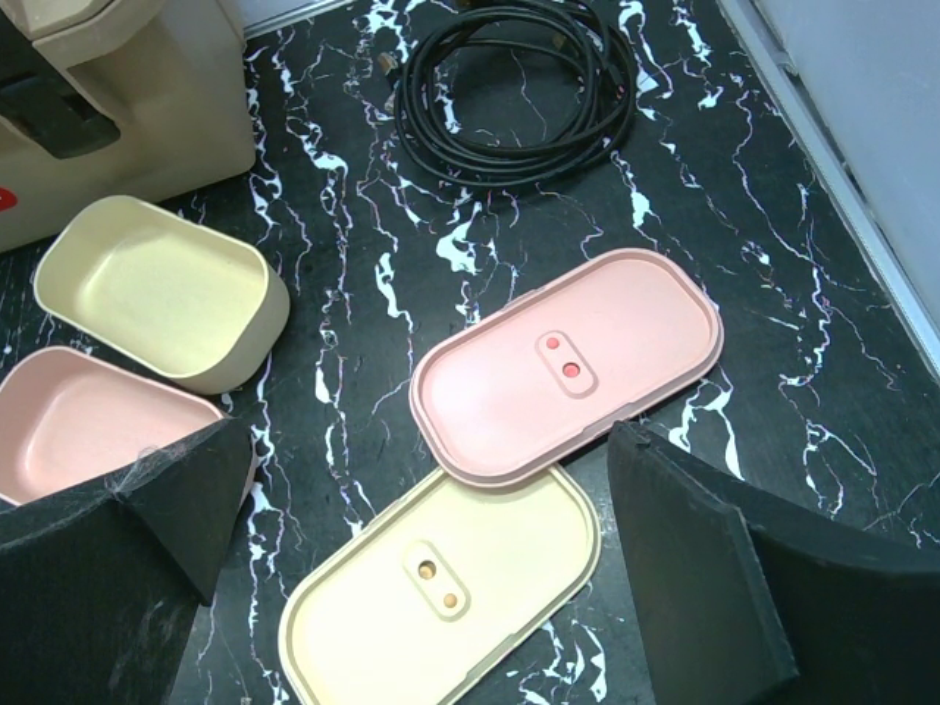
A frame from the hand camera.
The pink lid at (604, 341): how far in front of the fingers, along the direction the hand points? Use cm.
About 17.2 centimeters.
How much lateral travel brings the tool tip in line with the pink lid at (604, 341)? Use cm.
9.9 centimeters to the right or so.
